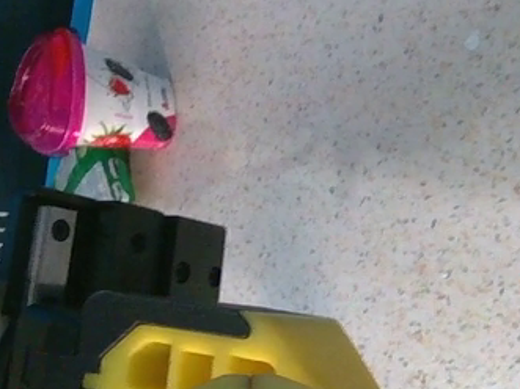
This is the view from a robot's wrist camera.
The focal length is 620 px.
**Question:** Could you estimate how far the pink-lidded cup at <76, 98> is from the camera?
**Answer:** Approximately 43.6 cm.

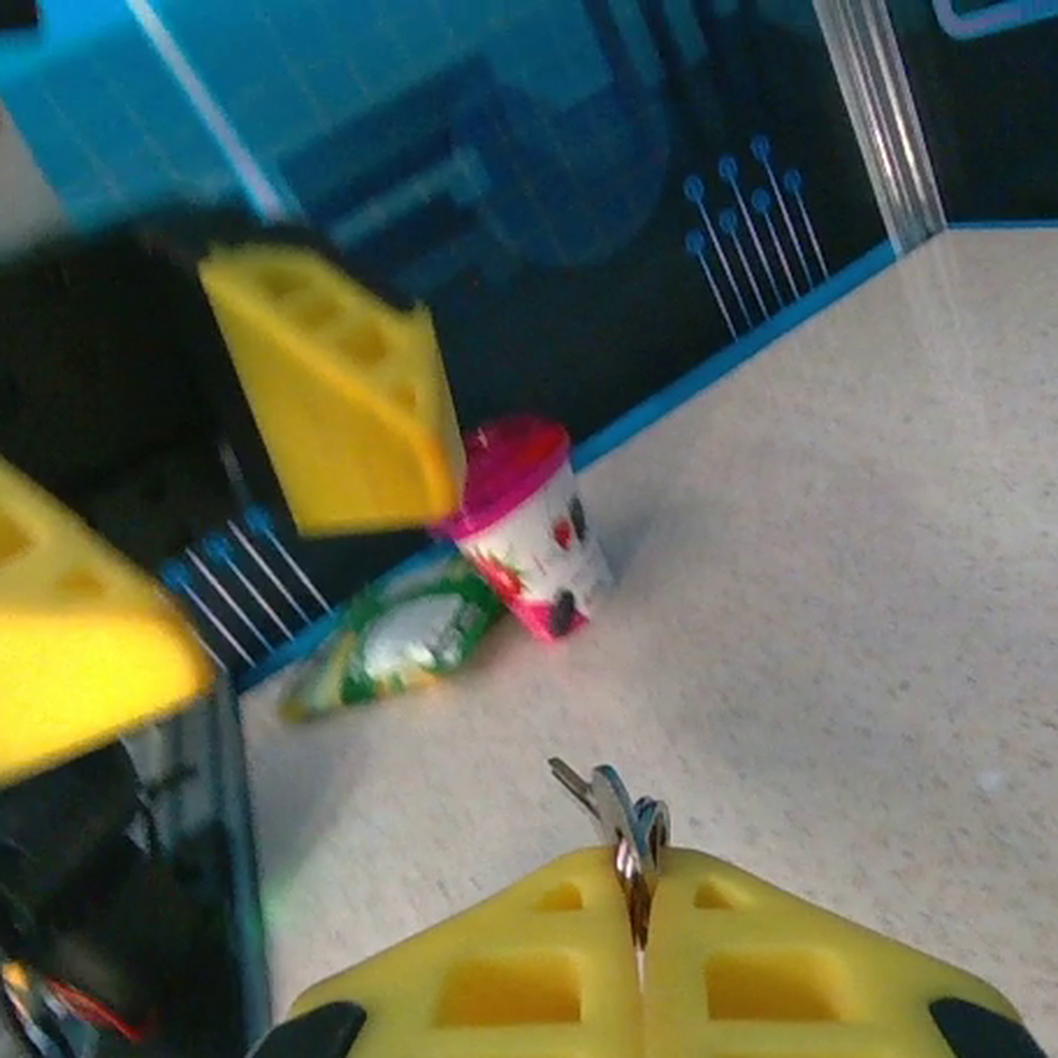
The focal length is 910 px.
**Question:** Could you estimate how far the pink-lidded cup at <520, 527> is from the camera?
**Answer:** Approximately 48.4 cm.

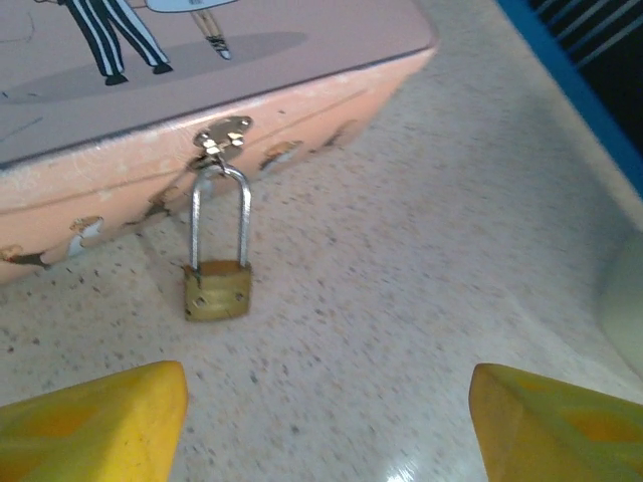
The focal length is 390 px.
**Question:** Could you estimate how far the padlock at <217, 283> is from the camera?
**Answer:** Approximately 17.2 cm.

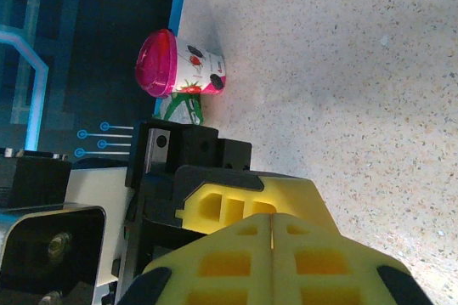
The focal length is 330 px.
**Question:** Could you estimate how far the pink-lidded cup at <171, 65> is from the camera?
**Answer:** Approximately 43.7 cm.

